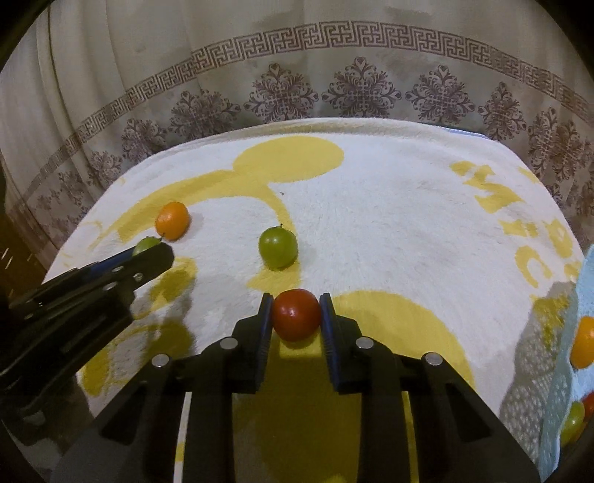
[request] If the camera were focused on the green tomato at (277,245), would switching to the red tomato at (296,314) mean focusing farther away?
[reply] no
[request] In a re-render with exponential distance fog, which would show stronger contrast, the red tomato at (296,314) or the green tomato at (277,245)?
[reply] the red tomato
